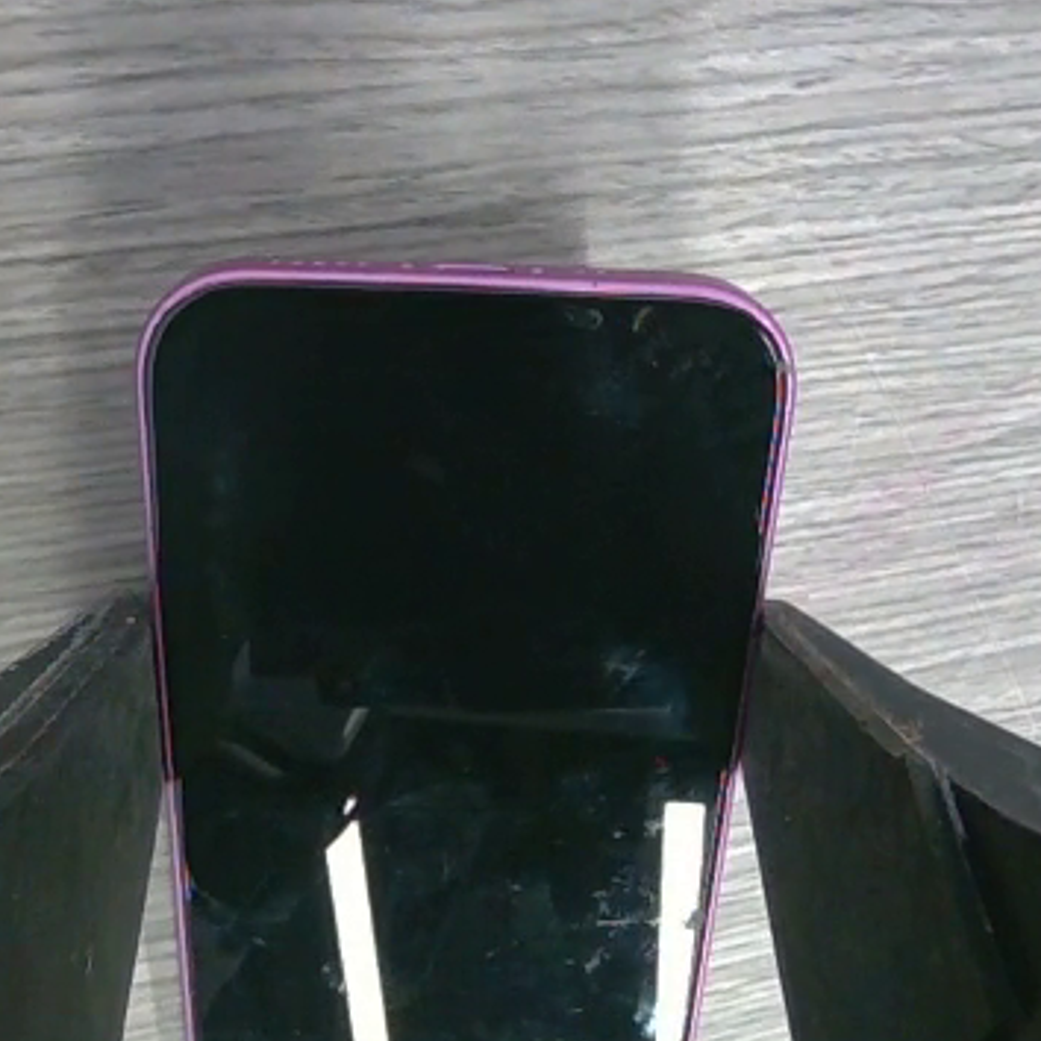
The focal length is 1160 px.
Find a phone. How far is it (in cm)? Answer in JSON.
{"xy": [463, 501], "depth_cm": 12.6}
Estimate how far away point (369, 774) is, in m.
0.135
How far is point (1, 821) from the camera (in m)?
0.090
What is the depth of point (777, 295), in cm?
16.2
